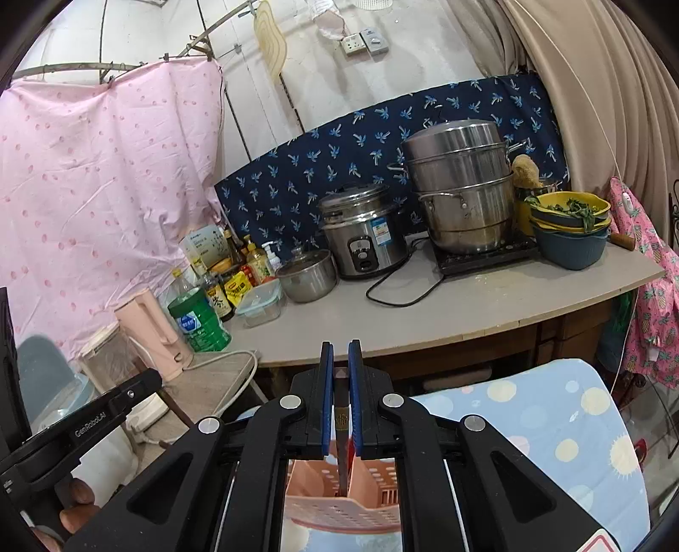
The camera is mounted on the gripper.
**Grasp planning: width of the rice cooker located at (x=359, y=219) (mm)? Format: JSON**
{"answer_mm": 215}

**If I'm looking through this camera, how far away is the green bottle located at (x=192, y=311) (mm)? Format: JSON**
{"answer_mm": 627}

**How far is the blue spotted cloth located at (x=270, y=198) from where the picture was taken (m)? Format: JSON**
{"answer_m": 1.028}

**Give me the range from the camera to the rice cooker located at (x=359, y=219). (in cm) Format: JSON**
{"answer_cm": 70.5}

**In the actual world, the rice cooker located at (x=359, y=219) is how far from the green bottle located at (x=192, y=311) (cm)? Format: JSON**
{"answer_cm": 52.3}

